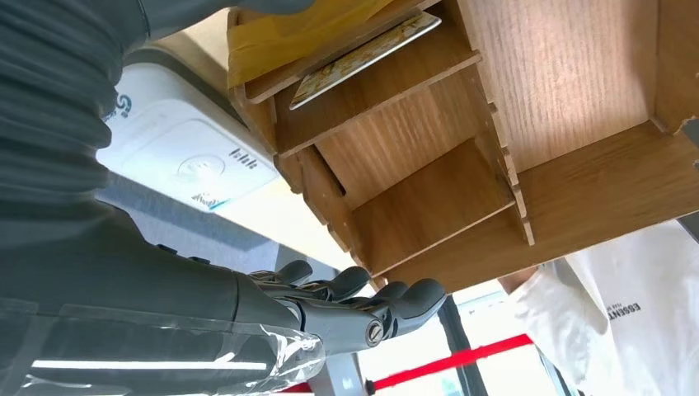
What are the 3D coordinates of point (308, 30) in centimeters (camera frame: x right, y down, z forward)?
(-1.7, -7.5, 15.3)

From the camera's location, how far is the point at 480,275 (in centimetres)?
22.9

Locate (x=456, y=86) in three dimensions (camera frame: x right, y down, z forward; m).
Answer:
(0.061, -0.066, 0.199)

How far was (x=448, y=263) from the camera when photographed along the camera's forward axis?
0.795 feet

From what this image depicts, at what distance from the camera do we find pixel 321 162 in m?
0.233

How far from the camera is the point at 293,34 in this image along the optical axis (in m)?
0.156

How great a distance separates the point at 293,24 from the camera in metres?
0.159

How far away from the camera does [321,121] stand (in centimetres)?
16.7

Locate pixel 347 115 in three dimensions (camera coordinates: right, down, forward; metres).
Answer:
(0.000, -0.040, 0.162)

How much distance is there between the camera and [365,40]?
5.59 inches

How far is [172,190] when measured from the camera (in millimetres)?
260

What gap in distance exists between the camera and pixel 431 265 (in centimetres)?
24.8
